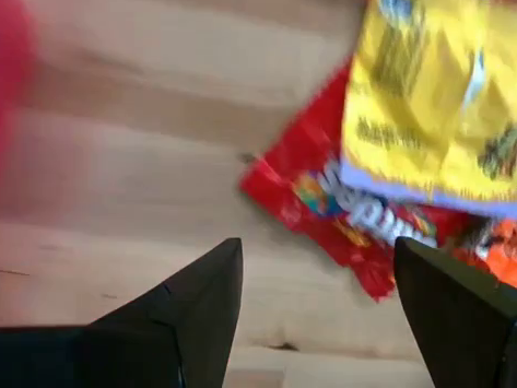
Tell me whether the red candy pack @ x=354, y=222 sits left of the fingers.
Nope.
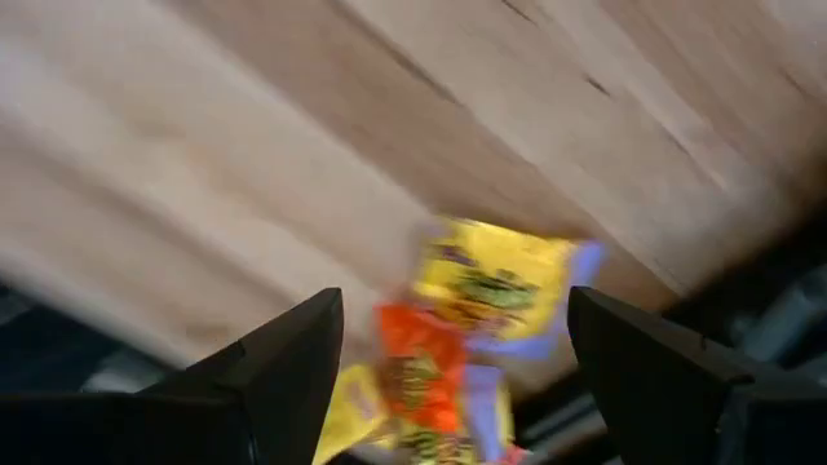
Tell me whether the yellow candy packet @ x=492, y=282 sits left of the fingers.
Nope.
